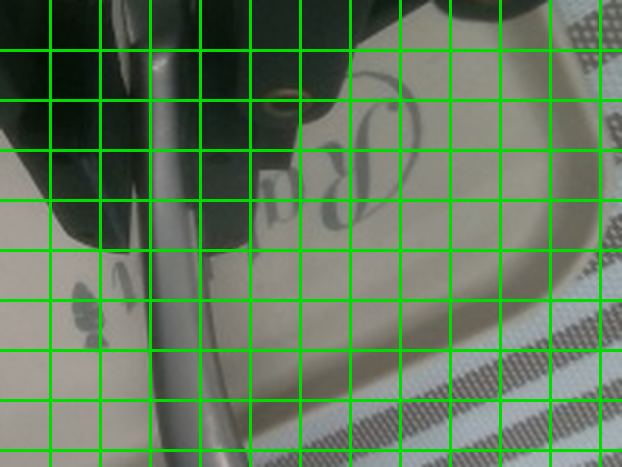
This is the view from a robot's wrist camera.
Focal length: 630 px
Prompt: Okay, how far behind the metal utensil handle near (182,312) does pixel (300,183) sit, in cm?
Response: Approx. 4.9 cm.

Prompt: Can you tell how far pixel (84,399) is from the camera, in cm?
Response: Approx. 16.6 cm.

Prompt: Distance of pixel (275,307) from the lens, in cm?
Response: Approx. 15.8 cm.

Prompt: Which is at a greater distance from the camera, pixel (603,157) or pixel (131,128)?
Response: Pixel (603,157).

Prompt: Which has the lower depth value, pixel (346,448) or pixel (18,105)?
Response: Pixel (18,105).

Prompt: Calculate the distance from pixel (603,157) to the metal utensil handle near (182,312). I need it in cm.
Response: Approx. 9.3 cm.

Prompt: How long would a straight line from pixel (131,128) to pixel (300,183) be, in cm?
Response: Approx. 6.3 cm.

